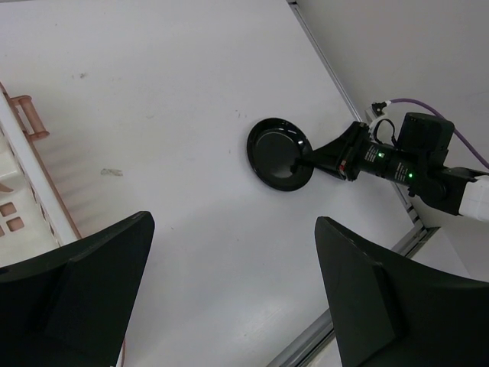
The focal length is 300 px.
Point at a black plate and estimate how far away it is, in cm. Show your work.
Location: (276, 143)
Endpoints: (260, 122), (301, 187)
Span in the image = sqrt((301 - 260)^2 + (187 - 122)^2) = 77 px
Physical span: about 14.8 cm
Depth = focal length * physical span / span in the image = 300 * 14.8 / 77 = 57.7 cm
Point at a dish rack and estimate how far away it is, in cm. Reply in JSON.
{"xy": [38, 225], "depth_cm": 38.8}
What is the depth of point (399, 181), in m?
0.502
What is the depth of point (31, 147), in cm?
28.0
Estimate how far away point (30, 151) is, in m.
0.275
